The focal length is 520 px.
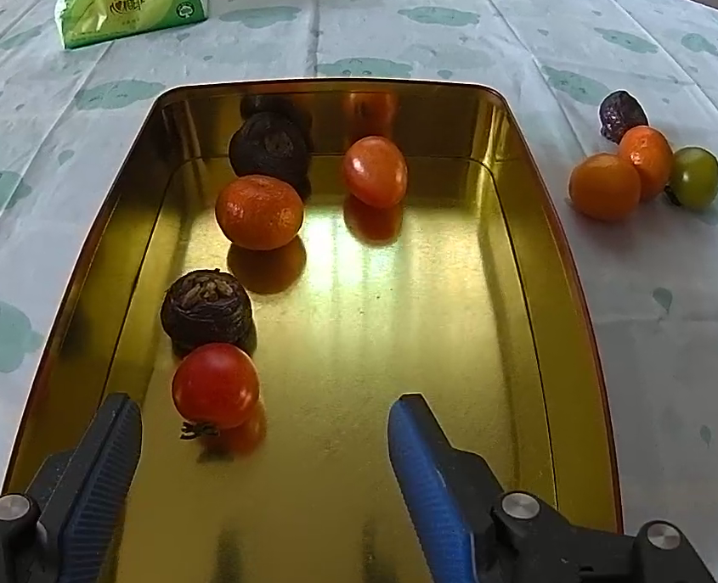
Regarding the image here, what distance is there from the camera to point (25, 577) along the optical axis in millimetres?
57

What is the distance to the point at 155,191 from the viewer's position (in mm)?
234

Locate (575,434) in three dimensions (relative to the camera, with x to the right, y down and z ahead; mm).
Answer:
(74, 48, 161)

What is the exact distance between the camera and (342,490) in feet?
0.571

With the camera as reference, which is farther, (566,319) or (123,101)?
(123,101)

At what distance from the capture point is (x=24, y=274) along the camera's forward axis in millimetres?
225

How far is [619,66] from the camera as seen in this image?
374 mm

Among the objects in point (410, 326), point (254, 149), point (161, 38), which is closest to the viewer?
point (410, 326)

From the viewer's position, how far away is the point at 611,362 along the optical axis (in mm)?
208

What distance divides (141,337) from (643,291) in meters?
0.234

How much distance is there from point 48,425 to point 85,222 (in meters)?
0.141

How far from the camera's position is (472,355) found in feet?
0.687

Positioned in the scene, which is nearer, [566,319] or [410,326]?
[566,319]

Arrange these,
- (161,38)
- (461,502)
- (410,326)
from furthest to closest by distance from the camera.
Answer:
(161,38), (410,326), (461,502)

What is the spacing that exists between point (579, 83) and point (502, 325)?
0.782 feet

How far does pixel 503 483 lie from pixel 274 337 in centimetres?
10.7

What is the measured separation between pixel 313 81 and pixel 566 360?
6.79 inches

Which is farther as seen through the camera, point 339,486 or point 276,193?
point 276,193

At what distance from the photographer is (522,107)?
322mm

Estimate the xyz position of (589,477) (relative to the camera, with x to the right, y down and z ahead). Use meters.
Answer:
(0.074, 0.057, 0.146)

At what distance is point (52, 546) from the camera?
0.207ft

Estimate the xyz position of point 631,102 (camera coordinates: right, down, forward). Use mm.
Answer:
(180, -116, 288)

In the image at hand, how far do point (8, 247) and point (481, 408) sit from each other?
248mm
